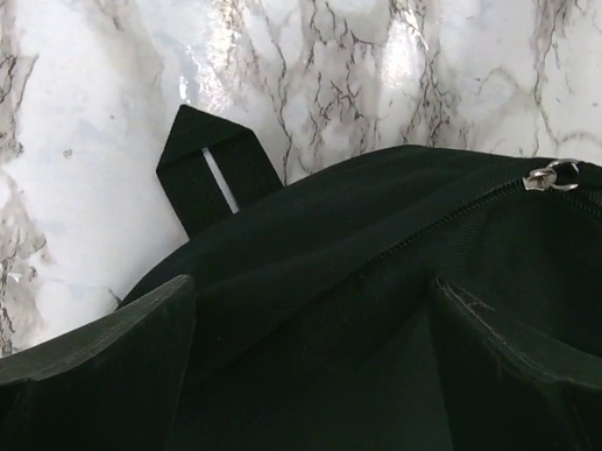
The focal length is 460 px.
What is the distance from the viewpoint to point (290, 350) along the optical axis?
0.500 feet

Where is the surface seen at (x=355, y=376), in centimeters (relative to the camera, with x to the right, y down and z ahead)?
(2.0, 5.5, 16.4)

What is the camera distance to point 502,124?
0.907 feet

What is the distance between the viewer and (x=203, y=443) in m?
0.17

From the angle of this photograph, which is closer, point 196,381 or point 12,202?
point 196,381

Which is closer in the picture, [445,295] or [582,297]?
[445,295]

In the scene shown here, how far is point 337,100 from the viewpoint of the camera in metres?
0.26

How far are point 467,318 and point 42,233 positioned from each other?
211 millimetres

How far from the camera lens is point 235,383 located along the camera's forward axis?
15.9 centimetres

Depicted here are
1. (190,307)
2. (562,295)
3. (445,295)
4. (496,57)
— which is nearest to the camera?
(445,295)

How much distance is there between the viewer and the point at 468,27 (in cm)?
26.6

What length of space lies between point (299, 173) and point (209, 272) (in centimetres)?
9.8

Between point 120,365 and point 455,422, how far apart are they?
84 mm

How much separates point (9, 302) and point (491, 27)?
307mm

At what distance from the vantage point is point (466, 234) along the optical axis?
148 millimetres

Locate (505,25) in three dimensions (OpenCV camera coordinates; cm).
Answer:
(12.5, -12.3, 27.1)

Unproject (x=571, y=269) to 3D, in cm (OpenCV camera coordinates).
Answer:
(10.2, 1.7, 16.4)

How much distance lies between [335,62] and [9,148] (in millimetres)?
170

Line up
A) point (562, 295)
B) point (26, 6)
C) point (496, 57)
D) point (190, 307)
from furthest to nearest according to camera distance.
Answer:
point (496, 57)
point (26, 6)
point (562, 295)
point (190, 307)

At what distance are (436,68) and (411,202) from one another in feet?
0.48

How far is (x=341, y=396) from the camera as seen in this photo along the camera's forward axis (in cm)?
16.6

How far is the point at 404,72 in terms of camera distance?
26.1 cm

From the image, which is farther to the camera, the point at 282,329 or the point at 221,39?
the point at 221,39
